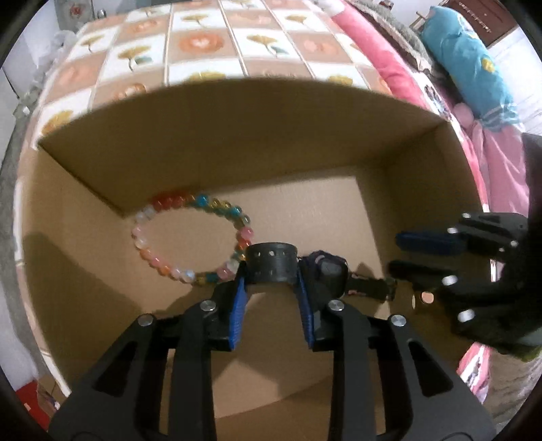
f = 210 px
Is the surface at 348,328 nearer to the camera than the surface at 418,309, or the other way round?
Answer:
surface at 348,328
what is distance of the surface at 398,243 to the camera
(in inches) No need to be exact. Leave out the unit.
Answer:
6
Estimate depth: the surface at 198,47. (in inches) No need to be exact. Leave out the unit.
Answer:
8
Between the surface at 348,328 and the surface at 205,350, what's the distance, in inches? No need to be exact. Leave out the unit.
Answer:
2
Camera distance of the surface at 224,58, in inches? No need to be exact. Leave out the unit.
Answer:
8
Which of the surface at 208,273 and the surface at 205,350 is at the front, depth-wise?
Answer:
surface at 205,350
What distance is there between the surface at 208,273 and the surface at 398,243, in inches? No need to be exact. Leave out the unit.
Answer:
6
